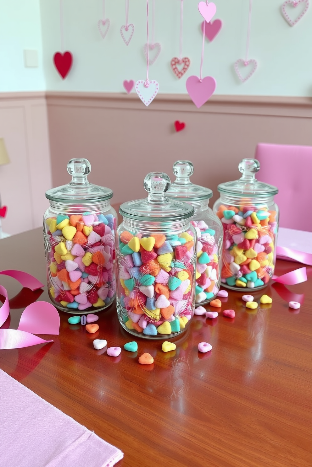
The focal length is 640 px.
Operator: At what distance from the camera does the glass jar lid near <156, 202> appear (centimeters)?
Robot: Approx. 96 cm.
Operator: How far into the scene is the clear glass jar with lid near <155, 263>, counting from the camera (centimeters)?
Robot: Approx. 92 cm.
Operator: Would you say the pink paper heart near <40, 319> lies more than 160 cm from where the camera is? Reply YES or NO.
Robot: NO.
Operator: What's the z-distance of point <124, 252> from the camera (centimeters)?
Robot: Approx. 95 cm.
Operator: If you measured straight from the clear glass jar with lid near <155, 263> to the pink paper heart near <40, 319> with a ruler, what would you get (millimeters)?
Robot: Approx. 213 mm.
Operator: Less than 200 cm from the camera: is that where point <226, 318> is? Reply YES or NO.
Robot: YES.
